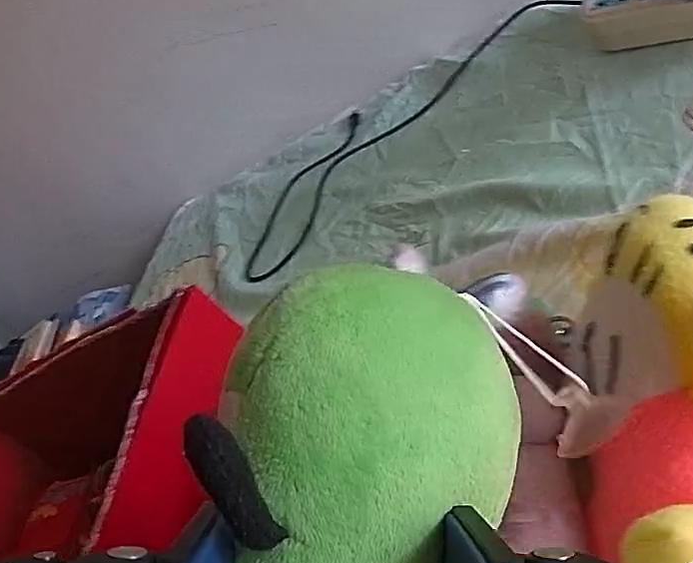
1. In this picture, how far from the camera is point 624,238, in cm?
That's 25.0 cm.
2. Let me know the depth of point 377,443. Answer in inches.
It's roughly 5.2 in from the lens.
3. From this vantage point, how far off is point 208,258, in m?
I'd estimate 0.742 m.
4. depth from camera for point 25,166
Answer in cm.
The depth is 89.2 cm.
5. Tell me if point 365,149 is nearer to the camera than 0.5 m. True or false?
false
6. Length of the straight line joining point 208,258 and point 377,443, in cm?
63.0 cm
